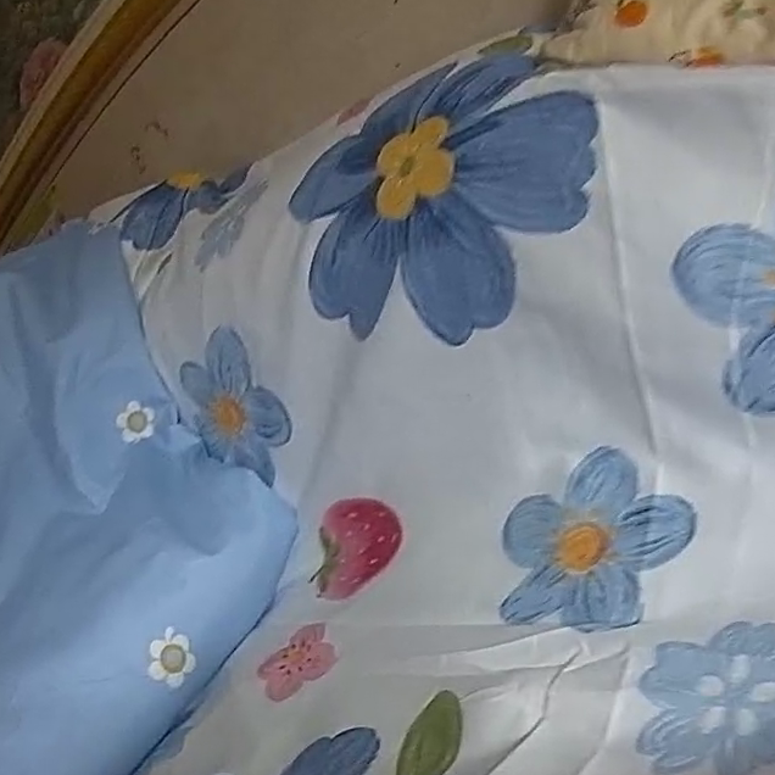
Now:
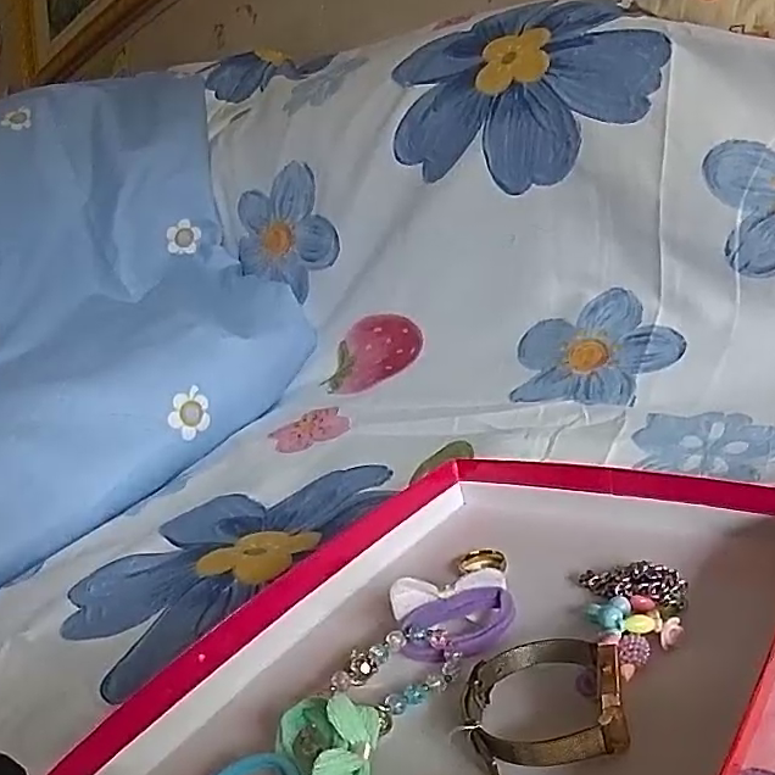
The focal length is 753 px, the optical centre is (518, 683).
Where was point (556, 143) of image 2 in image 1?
[488, 270]
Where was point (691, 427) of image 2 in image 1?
[709, 661]
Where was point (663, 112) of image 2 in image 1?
[607, 206]
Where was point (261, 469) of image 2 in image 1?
[251, 730]
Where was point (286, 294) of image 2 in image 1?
[251, 480]
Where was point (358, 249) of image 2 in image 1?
[312, 416]
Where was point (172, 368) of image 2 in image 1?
[142, 612]
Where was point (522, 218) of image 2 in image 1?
[472, 372]
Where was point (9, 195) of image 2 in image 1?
out of view
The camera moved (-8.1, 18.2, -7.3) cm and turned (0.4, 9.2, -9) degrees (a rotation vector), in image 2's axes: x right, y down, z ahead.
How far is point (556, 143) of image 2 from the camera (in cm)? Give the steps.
Same point in image 1: (488, 270)
Lens distortion: too large to triangulate
Depth by eye ~ 52.2 cm
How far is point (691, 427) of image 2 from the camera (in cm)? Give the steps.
Same point in image 1: (709, 661)
Lens distortion: too large to triangulate
Depth by eye ~ 49.9 cm
